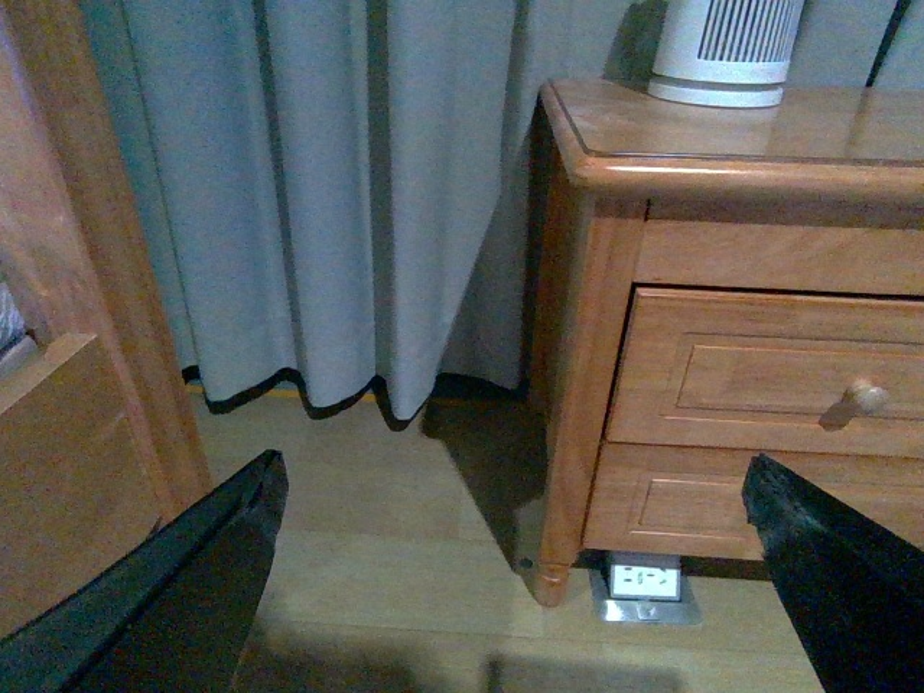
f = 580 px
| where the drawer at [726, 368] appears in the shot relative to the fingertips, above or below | above |
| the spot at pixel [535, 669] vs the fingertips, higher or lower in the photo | lower |
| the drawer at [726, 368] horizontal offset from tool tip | right by 20 centimetres |
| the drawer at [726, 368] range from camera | 45 centimetres |
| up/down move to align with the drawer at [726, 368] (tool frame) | down by 17 centimetres |
